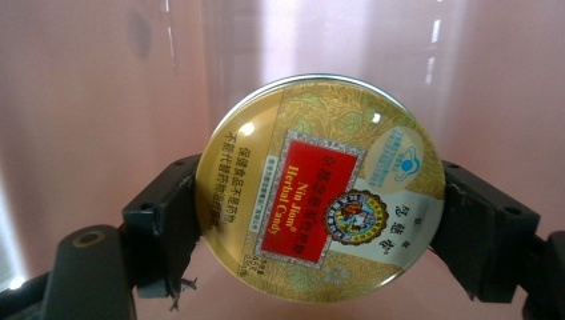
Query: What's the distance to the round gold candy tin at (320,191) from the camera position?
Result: 78 millimetres.
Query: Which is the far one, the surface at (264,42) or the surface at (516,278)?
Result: The surface at (264,42).
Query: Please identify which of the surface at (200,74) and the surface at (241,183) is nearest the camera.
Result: The surface at (241,183).
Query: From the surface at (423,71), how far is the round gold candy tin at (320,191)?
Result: 125 millimetres.
